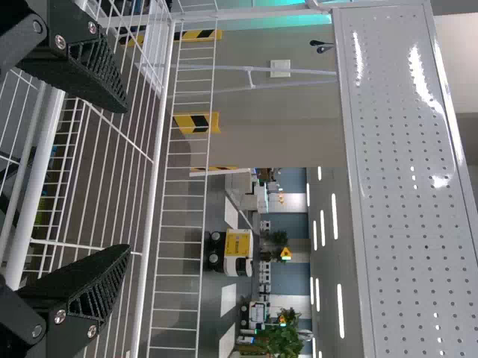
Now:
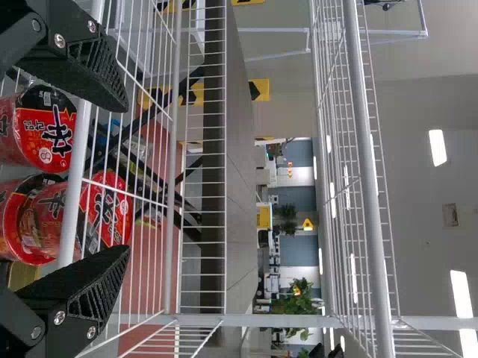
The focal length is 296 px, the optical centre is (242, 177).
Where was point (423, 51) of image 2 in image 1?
hidden
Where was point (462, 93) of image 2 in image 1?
[461, 130]
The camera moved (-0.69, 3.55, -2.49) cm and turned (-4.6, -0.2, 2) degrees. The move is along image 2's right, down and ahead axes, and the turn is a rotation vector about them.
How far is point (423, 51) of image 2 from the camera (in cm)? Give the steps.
Match in image 1: hidden, so can't triangulate
Estimated depth ≈ 158.4 cm
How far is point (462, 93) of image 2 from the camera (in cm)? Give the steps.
Match in image 1: (461, 130)
Lens distortion: small
With the camera's turn undone = (461, 130) rotated by (4.6, 0.2, -2) degrees = (464, 97)
Parallax in y = 97 - 93 = 4 px, too small to triangulate
Estimated depth ≈ 170.2 cm
